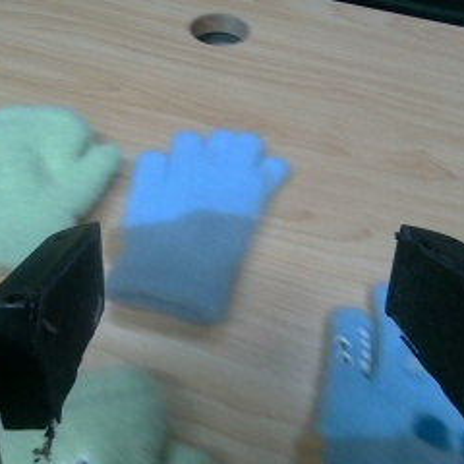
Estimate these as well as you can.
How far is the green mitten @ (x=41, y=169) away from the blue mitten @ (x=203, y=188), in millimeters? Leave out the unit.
89
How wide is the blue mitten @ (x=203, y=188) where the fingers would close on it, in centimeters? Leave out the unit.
7.0
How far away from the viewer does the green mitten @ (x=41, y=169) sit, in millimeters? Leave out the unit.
227
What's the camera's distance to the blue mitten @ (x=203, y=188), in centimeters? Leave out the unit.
23.3
